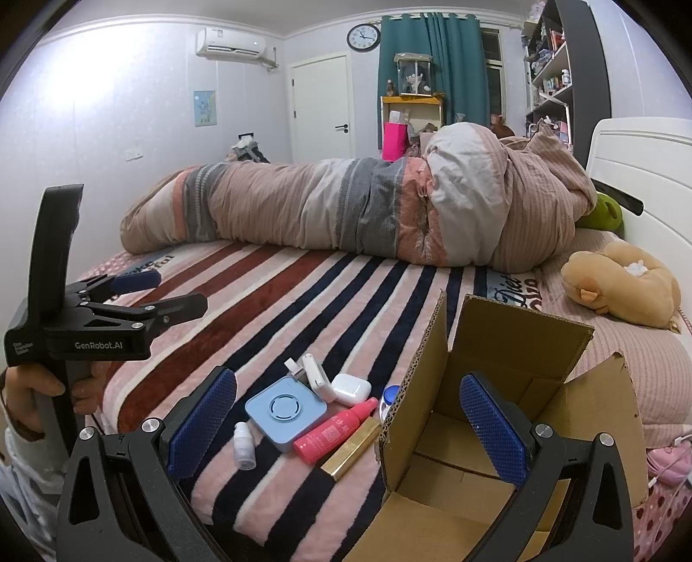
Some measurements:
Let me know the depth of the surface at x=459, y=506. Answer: Roughly 189 mm.
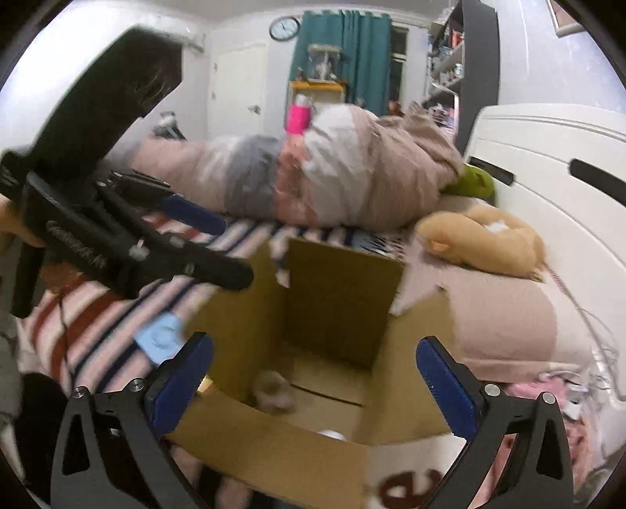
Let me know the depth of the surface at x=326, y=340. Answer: Roughly 309 mm.
